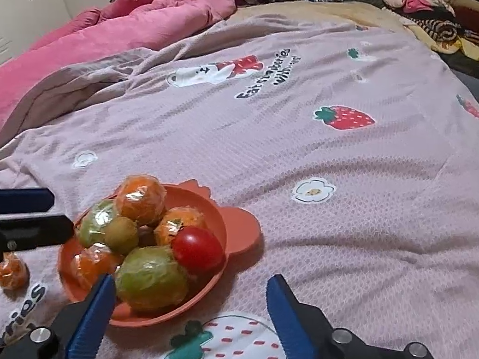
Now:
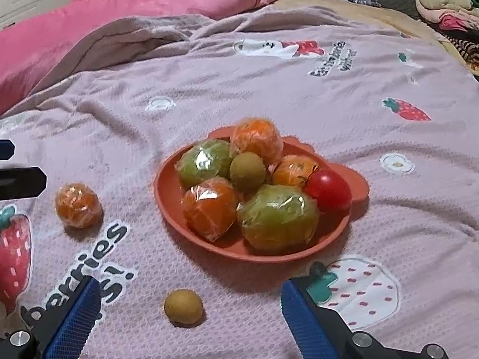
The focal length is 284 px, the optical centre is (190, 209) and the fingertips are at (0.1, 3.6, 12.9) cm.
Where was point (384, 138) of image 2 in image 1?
[302, 161]
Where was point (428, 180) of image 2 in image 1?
[353, 204]
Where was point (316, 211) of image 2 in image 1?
[179, 273]
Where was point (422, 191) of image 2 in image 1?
[339, 221]
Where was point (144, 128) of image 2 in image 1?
[63, 189]
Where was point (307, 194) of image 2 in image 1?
[172, 255]
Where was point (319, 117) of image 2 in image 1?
[233, 149]
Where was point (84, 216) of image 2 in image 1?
[10, 280]
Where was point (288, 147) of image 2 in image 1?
[184, 195]
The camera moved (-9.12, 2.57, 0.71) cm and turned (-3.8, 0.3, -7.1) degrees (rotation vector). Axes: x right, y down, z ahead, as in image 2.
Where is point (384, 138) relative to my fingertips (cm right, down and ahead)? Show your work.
Match in image 1: (302, 161)
Lens distortion: too large to triangulate
Depth by eye ≈ 23.4 cm
Right of the camera ≈ 19.8 cm
Down from the camera ≈ -7.2 cm
From the fingertips = (right, down, depth) - fingertips = (19.8, -7.2, 23.4) - (0.1, 3.6, 12.9) = (19.7, -10.8, 10.5) cm
Would closing now pinch that exact spot? no
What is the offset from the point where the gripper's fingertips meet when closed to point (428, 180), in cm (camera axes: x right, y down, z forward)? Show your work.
Match in image 1: (353, 204)
Lens distortion: too large to triangulate
Depth by eye ≈ 18.8 cm
Right of the camera ≈ 21.6 cm
Down from the camera ≈ -2.6 cm
From the fingertips = (right, down, depth) - fingertips = (21.6, -2.6, 18.8) - (0.1, 3.6, 12.9) = (21.5, -6.2, 5.9) cm
Would closing now pinch that exact spot? no
